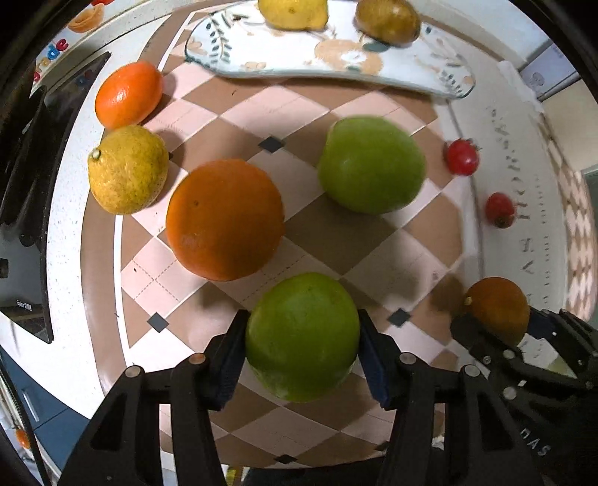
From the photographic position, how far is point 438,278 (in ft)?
0.461

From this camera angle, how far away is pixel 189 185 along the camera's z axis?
0.093 meters

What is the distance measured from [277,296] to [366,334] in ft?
0.135

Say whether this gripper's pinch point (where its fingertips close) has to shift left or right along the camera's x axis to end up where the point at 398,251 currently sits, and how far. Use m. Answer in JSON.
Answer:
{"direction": "right", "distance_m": 0.064}

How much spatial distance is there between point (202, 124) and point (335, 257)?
0.135m

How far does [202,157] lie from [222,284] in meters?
0.087

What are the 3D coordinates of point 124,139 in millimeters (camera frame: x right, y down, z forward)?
(-100, -65, 89)

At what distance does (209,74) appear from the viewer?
14.1 cm

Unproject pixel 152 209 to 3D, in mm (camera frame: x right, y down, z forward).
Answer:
(-103, -31, 134)

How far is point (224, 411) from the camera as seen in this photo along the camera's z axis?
0.129m

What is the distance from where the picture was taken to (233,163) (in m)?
0.099

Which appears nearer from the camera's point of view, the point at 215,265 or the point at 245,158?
the point at 215,265

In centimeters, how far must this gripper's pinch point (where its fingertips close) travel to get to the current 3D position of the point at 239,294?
3.8

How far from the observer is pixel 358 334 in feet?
0.299

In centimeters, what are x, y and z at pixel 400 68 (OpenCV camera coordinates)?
(9.0, -16.8, 14.1)

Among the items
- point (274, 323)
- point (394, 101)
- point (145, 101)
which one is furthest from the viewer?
point (394, 101)

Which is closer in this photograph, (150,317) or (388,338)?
(388,338)

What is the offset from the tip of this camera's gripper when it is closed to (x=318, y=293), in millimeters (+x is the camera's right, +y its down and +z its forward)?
(8, -19, -42)

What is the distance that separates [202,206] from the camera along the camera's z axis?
3.52 inches

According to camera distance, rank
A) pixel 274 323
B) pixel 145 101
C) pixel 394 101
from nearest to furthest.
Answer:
pixel 274 323 → pixel 145 101 → pixel 394 101

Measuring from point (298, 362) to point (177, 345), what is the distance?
102 millimetres

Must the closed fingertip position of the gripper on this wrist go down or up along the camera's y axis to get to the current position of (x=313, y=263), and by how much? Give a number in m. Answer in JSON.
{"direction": "up", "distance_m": 0.029}

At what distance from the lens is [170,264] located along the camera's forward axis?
133 millimetres

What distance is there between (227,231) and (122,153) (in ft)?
0.269

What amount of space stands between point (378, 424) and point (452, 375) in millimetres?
114

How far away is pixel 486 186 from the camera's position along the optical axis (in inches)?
5.80

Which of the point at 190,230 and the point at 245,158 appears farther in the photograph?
the point at 245,158
